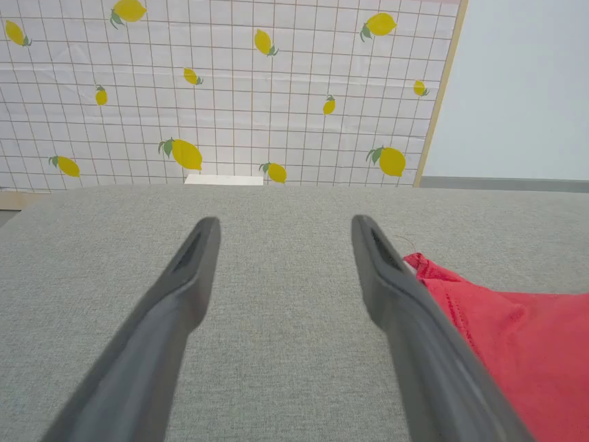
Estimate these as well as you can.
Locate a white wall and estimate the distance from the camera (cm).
(576, 71), 107.2cm
